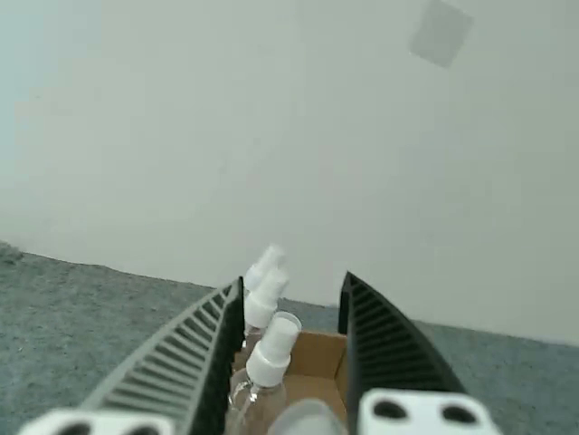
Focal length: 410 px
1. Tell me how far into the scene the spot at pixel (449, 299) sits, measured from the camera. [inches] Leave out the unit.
25.5
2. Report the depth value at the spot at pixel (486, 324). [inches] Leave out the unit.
26.4
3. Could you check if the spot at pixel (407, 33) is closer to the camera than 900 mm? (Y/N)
Y
